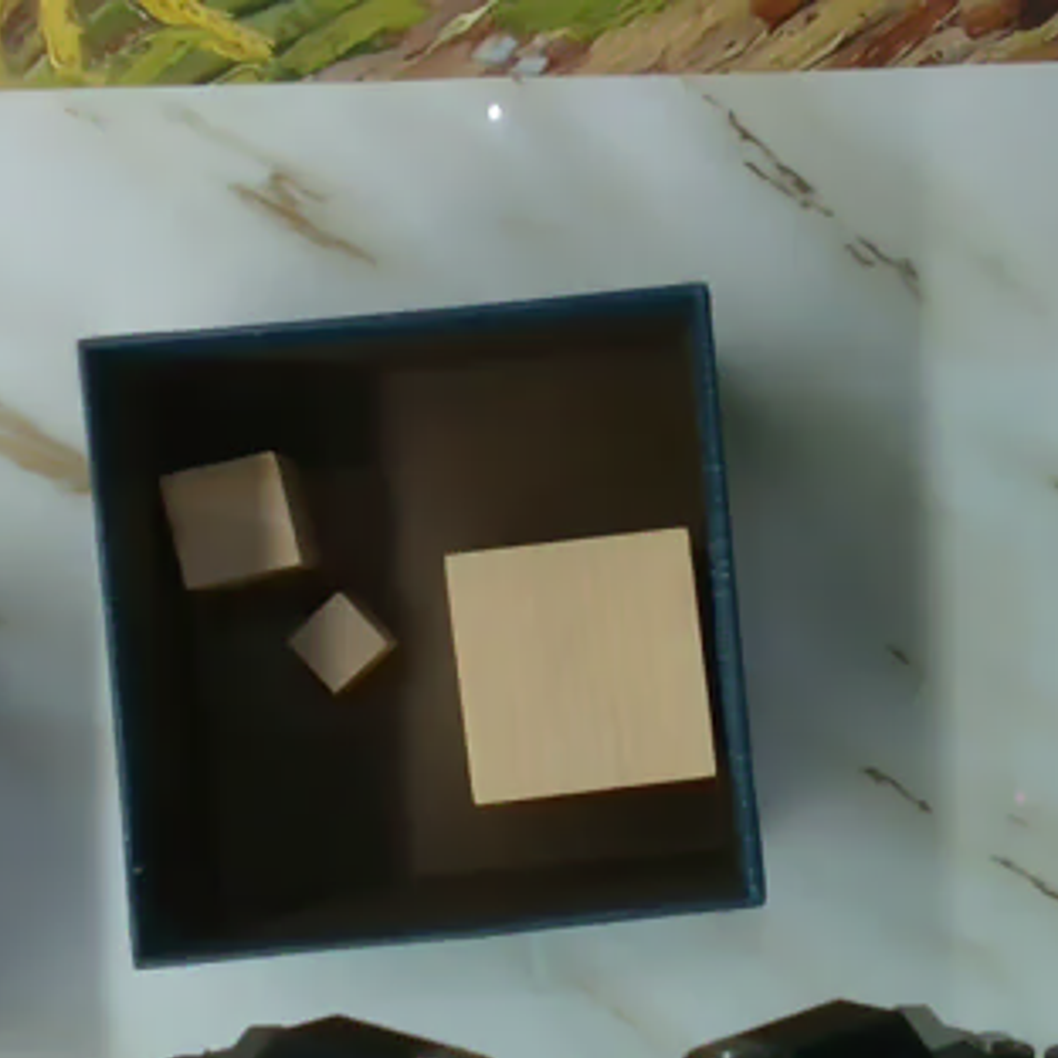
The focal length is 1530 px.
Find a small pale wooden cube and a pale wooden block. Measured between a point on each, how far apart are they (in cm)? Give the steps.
Small pale wooden cube: pixel (235, 503), depth ≈ 39.4 cm
Pale wooden block: pixel (574, 612), depth ≈ 36.6 cm
Offset in the image plane ≈ 9.2 cm
Depth offset = 39.4 - 36.6 = 2.8 cm
Total distance = √(offset in the image plane² + depth offset²) = √(9.2² + 2.8²) = 9.6 cm
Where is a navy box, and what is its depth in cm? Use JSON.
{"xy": [496, 425], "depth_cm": 42.3}
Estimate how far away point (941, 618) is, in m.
0.428
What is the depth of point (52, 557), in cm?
42.3
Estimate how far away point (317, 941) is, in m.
0.351
